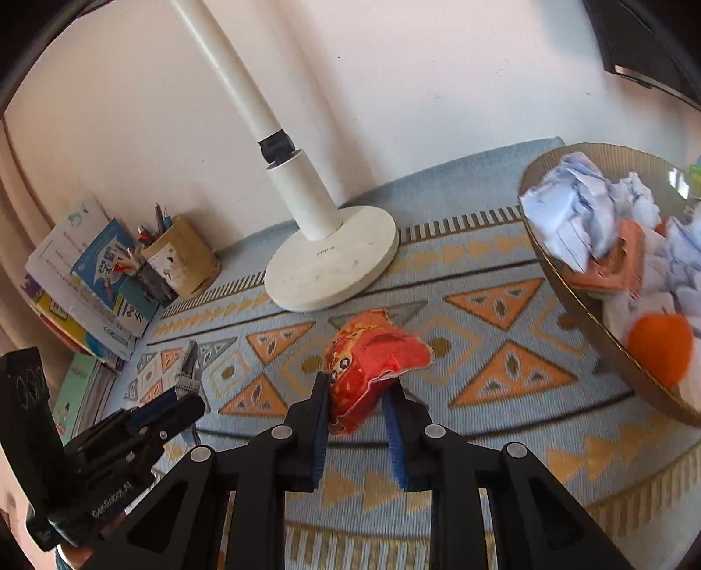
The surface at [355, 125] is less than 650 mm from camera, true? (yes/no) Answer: Yes.
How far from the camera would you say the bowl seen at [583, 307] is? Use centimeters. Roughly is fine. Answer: Around 8 cm.
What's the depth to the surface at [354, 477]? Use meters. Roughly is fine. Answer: Around 0.14 m.
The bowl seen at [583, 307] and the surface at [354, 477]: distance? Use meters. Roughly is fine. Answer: Around 0.15 m.
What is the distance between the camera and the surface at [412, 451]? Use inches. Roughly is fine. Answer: Around 3 in.
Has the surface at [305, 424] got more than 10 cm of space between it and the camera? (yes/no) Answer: No.
